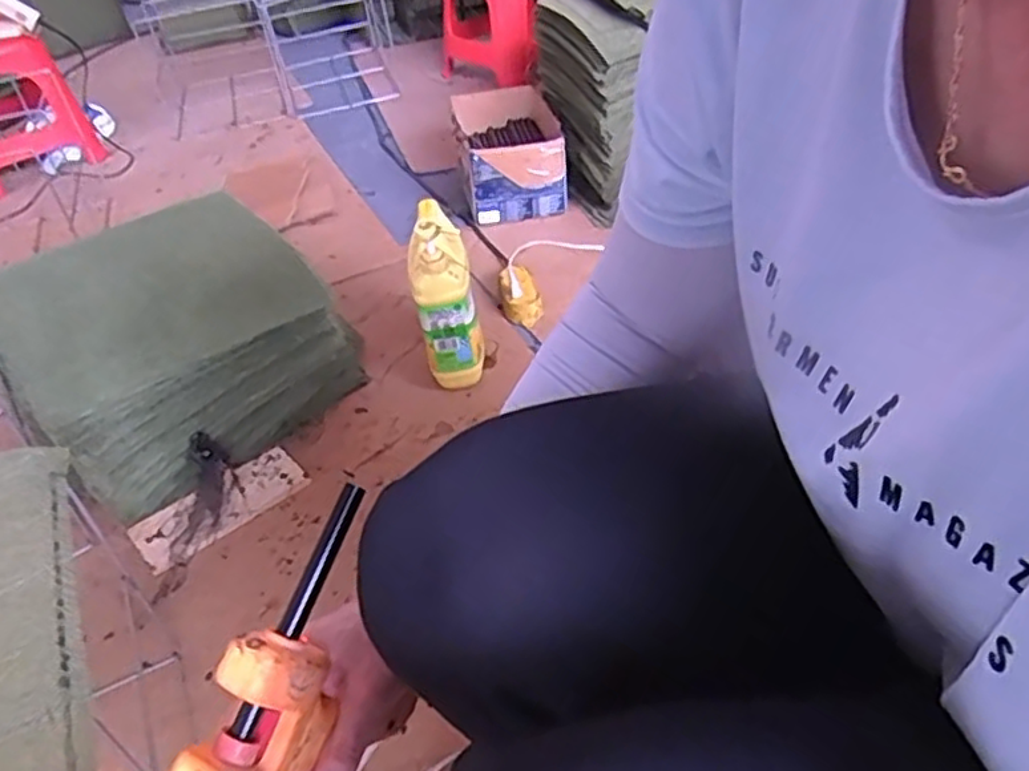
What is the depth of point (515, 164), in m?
1.405
